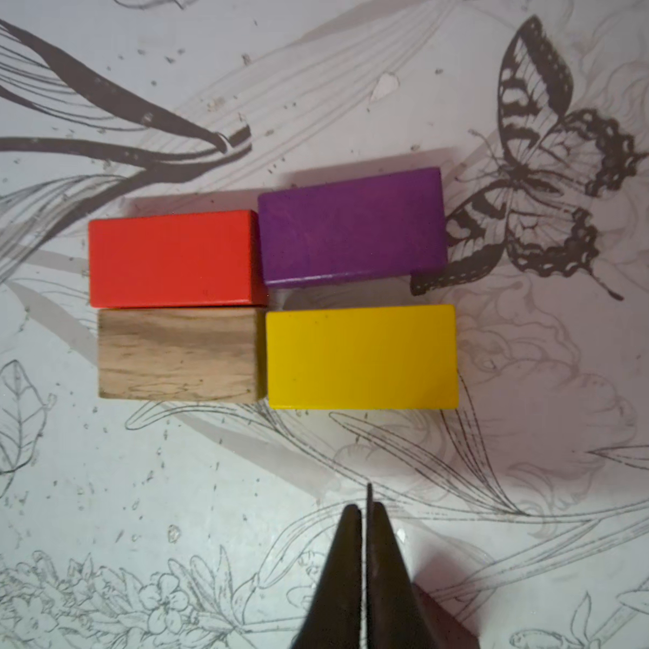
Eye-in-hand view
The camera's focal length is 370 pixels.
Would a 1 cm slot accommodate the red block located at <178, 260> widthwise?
no
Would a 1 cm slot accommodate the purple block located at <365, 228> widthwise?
no
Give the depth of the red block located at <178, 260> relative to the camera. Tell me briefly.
In this image, the depth of the red block located at <178, 260> is roughly 12.4 cm.
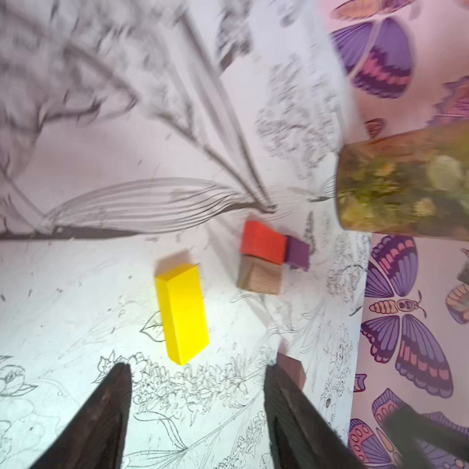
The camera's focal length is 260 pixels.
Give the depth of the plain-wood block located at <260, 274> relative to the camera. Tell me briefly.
In this image, the depth of the plain-wood block located at <260, 274> is roughly 25.2 cm.
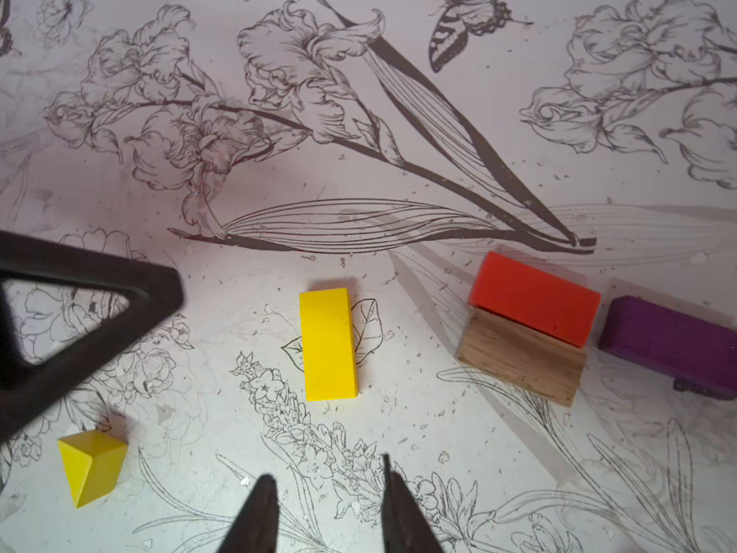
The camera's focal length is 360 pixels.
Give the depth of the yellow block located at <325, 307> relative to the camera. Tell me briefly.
In this image, the depth of the yellow block located at <325, 307> is roughly 21.9 cm.
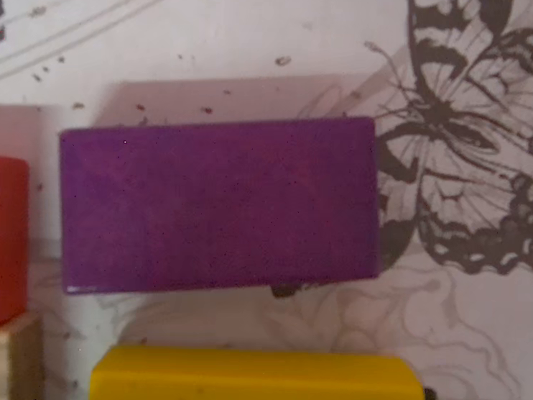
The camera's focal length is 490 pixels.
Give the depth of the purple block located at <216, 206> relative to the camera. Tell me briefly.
In this image, the depth of the purple block located at <216, 206> is roughly 9.0 cm.
